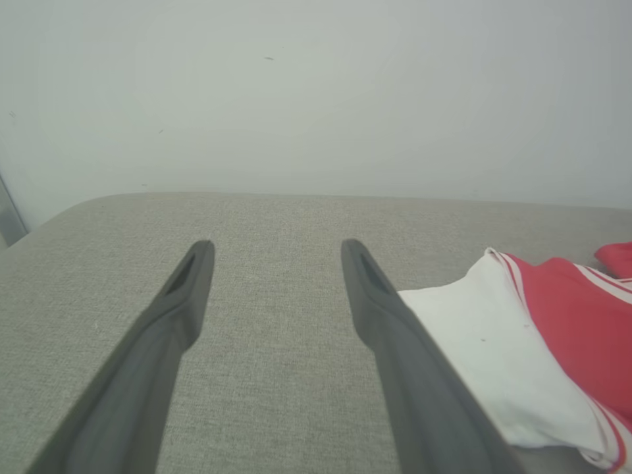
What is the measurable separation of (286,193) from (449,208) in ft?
0.999

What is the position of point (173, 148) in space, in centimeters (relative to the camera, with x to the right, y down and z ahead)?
(-27.0, -16.7, 57.9)

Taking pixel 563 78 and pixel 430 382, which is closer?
pixel 430 382

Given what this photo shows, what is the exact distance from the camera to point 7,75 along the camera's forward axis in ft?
1.668

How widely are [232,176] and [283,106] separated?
0.166m

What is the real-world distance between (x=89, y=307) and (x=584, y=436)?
0.335 meters

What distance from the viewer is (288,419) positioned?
0.186 m

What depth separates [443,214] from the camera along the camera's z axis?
0.399 metres

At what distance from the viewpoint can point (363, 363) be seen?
0.712 ft

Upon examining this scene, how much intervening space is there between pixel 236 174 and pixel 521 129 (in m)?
0.499

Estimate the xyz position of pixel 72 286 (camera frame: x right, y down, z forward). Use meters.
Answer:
(-0.220, 0.045, 0.269)

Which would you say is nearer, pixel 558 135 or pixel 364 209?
pixel 364 209

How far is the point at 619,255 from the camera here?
295 mm

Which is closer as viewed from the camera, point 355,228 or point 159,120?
point 355,228

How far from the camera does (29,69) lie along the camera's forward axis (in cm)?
50.3

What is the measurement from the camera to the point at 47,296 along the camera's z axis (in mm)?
259

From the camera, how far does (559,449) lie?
0.180 m

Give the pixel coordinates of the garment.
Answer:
(614,329)
